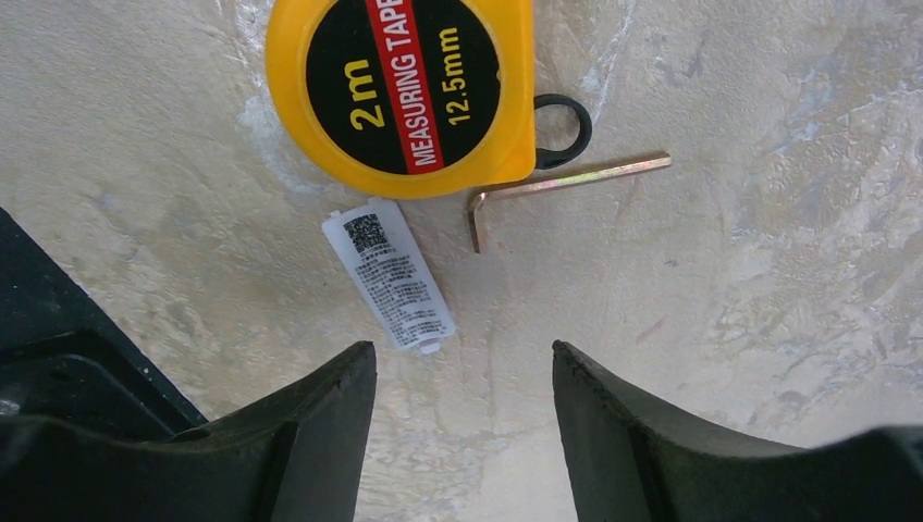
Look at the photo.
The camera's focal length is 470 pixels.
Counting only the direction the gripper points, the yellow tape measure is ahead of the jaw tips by 1.1 cm.
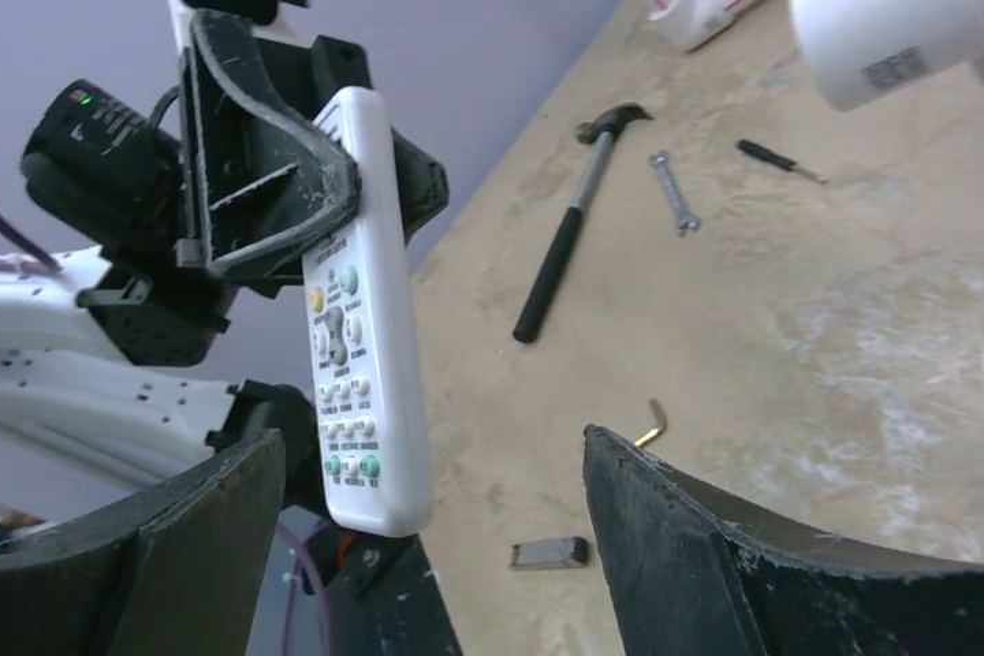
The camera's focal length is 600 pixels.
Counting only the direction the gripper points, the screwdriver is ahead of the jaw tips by 27.2 cm.
